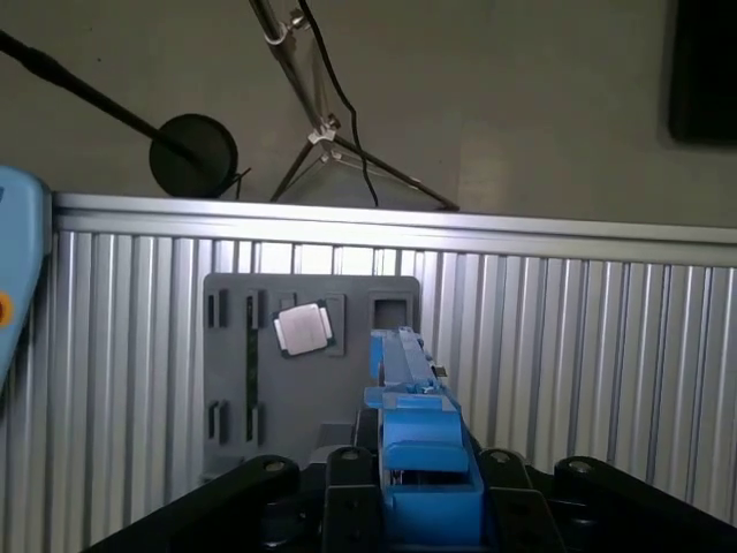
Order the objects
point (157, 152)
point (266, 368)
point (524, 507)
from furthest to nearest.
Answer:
1. point (157, 152)
2. point (266, 368)
3. point (524, 507)

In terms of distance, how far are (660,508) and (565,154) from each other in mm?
1295

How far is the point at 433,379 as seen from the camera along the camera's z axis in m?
0.157

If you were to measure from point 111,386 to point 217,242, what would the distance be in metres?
0.174

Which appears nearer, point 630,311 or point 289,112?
point 630,311

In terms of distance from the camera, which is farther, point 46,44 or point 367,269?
point 46,44

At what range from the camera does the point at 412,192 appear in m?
1.199

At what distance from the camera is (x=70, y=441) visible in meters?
0.438

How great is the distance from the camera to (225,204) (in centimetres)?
44.4

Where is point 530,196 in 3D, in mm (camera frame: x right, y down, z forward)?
(438, -234, 1229)

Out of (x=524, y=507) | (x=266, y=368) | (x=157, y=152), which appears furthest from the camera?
(x=157, y=152)

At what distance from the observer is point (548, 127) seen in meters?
1.232

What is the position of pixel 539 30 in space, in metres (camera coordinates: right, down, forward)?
(0.471, -0.692, 1.239)

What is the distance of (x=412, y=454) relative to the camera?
0.367 feet

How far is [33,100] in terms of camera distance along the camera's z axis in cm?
121.2

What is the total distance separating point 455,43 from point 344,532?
53.78 inches

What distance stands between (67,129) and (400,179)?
0.906 metres

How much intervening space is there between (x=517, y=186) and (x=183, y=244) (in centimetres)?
100.4

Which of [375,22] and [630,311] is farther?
[375,22]

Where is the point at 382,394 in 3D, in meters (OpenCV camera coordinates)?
(0.005, 0.035, 0.142)

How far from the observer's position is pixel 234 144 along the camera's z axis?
1186mm

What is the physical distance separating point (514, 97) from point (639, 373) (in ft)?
3.260

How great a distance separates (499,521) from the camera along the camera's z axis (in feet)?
0.288
